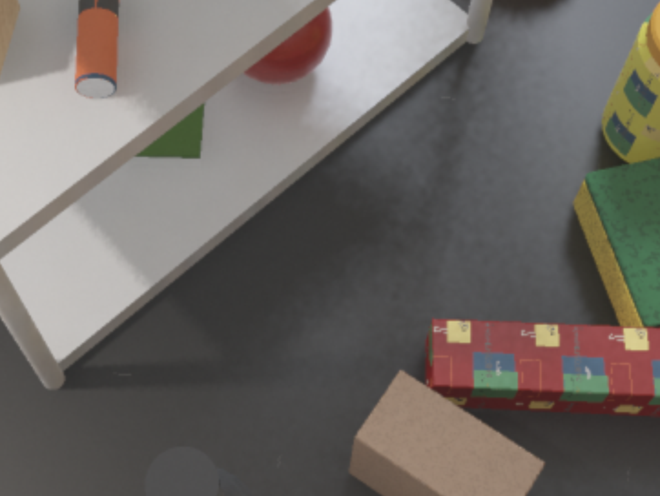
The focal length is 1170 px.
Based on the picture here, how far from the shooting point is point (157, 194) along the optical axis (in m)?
0.766

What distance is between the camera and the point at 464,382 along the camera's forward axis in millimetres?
693

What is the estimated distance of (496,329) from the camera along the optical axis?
70.7cm

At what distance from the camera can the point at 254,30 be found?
0.612m

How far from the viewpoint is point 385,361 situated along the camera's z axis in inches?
29.15

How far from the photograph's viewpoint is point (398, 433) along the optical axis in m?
0.640

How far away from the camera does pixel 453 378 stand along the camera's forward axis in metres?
0.694

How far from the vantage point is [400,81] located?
80.6cm

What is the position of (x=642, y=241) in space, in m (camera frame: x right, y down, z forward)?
(0.191, -0.004, 0.734)

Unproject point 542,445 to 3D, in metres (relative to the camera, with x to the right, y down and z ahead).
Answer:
(0.127, 0.119, 0.722)

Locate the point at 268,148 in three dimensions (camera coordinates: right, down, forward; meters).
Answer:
(-0.041, -0.066, 0.782)

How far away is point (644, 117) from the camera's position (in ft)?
2.452
